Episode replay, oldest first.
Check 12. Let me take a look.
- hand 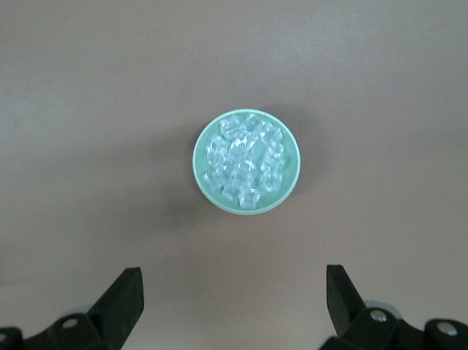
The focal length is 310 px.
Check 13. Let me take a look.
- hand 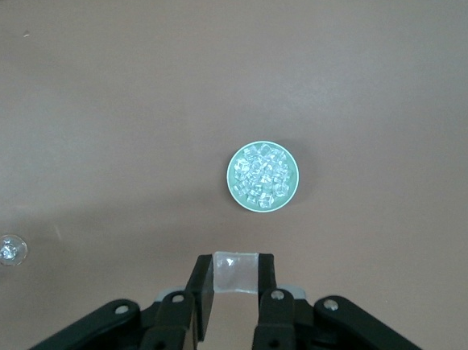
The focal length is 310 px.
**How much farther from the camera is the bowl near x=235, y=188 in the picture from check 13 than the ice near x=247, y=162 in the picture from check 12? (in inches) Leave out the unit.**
7.5

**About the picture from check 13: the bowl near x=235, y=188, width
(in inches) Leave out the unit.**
5.4

